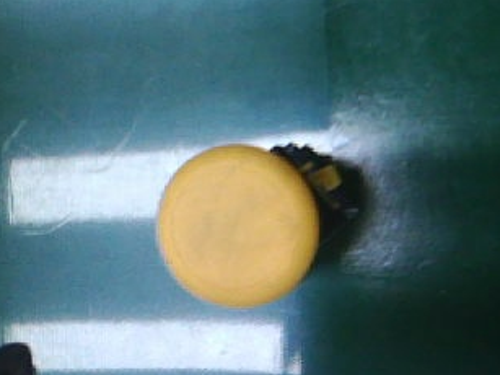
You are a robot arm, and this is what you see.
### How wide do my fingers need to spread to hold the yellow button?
Just about 3.7cm.

